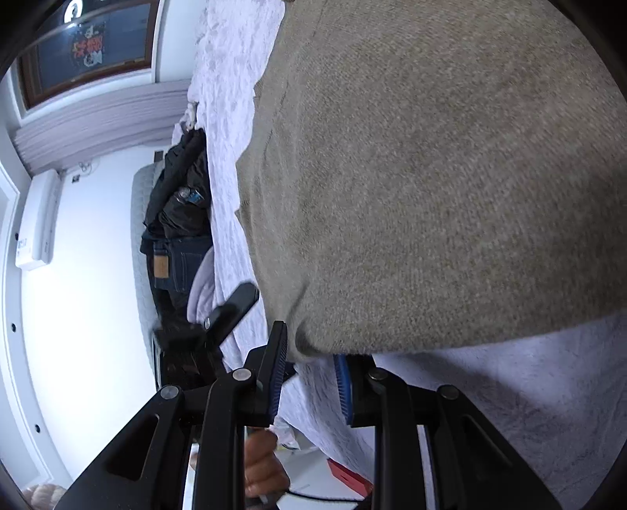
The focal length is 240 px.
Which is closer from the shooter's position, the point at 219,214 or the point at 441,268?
the point at 441,268

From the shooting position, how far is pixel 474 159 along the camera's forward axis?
5.5 cm

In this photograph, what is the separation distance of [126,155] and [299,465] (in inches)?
117.72

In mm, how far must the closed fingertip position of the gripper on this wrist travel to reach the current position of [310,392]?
163

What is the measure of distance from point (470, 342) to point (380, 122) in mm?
87

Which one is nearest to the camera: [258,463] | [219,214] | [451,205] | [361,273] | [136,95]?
[451,205]

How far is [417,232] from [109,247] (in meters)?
1.991

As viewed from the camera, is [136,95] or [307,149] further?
[136,95]

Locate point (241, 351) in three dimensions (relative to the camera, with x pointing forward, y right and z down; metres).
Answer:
(0.745, -0.216, 0.274)

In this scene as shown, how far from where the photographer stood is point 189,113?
104.3 cm

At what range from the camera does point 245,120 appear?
0.976 ft

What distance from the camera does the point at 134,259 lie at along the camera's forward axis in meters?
1.256

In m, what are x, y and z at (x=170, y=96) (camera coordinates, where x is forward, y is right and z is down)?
(1.324, -1.097, -1.374)

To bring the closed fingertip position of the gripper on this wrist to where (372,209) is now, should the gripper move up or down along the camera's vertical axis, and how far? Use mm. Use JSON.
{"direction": "up", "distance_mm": 62}

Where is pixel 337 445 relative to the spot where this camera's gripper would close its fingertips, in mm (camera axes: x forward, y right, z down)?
(95, 34, 170)

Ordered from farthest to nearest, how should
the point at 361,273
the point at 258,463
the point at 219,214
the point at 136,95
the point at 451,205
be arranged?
1. the point at 136,95
2. the point at 219,214
3. the point at 258,463
4. the point at 361,273
5. the point at 451,205

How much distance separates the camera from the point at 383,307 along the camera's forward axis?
0.323 feet

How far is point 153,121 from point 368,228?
2.305 m

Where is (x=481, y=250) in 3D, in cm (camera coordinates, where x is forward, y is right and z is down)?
(6.0, 5.4, -0.5)

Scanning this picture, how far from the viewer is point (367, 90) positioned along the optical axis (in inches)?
3.02

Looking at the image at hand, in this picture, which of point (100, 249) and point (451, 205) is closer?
point (451, 205)

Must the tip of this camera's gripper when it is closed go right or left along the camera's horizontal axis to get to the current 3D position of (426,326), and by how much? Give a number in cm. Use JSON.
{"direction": "right", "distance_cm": 4.3}

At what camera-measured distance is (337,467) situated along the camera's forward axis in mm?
973

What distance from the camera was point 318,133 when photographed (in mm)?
108

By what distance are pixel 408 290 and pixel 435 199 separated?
1.44 inches

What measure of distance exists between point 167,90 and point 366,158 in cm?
210.0

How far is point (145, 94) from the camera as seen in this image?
46.15 inches
